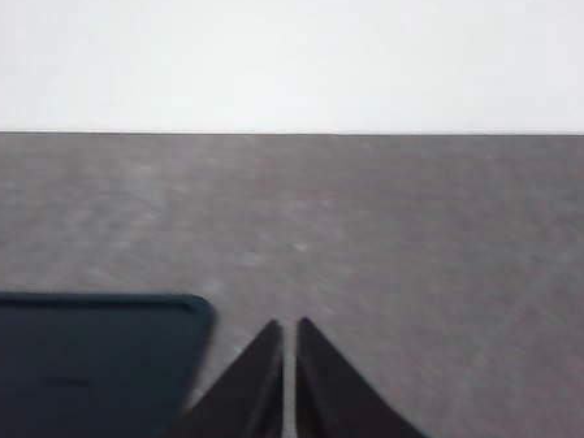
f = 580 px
Camera distance of pixel (x=333, y=64)? Report lengths in mm. 683 millimetres
What depth does the camera see pixel (x=501, y=40) at? Report lengths in mm. 655 millimetres
How far is pixel (x=51, y=39) from me, looking through this camera? Report lengths in mm. 702 millimetres
So how far away from us is pixel (x=164, y=189) in this picture? Report lengths in mm. 599 millimetres
From pixel (x=333, y=64), how far is pixel (x=501, y=40)? Report lengths in mm. 188 millimetres
200 millimetres — is pixel (x=433, y=360) closer than that to the camera? no
